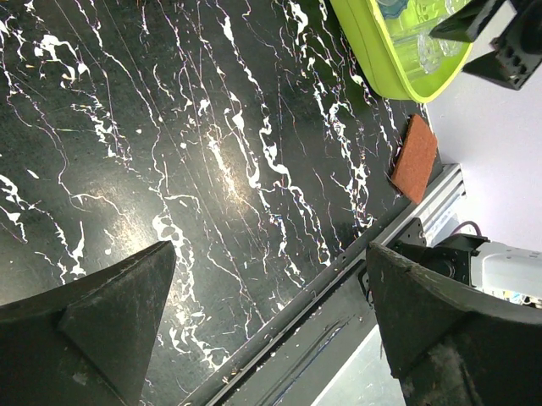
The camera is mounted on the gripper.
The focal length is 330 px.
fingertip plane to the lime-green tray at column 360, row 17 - 41.9 centimeters.
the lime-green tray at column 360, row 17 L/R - Right.
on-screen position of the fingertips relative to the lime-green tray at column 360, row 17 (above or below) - Below.
